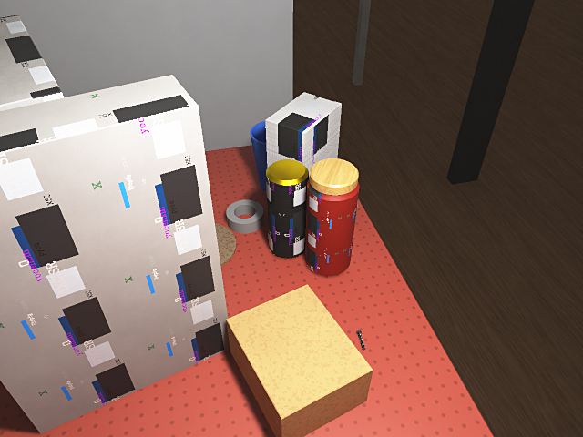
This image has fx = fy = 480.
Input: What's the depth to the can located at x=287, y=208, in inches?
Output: The camera is 23.3 inches from the can located at x=287, y=208.
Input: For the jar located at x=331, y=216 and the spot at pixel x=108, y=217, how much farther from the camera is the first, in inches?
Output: Around 7.6 inches deeper.
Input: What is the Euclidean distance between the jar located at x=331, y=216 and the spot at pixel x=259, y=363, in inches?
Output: I get 7.4 inches.
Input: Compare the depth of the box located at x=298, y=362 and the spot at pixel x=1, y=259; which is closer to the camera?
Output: The spot at pixel x=1, y=259 is in front.
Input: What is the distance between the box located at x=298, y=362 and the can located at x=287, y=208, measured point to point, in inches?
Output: Close to 7.9 inches.
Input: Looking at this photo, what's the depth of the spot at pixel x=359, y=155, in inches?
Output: 84.9 inches.
